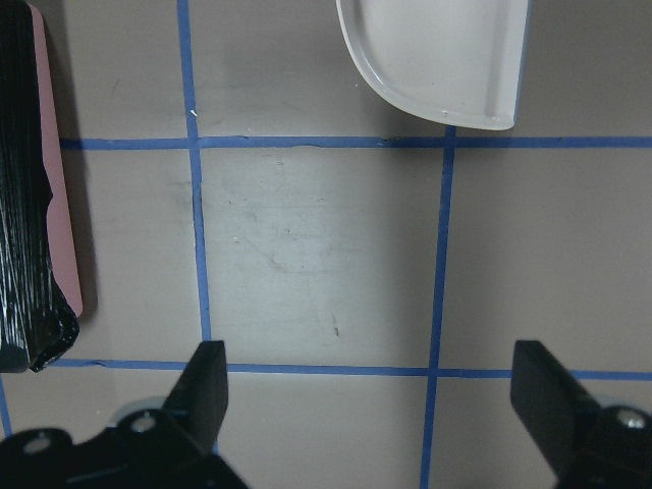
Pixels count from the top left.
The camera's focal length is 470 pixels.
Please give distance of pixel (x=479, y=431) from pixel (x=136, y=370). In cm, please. 36.3 cm
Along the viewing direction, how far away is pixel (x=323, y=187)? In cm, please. 45.6 cm
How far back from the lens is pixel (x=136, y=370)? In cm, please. 49.4 cm
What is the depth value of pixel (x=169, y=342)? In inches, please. 19.2 in
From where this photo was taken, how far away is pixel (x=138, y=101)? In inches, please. 17.5 in
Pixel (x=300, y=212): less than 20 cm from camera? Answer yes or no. No
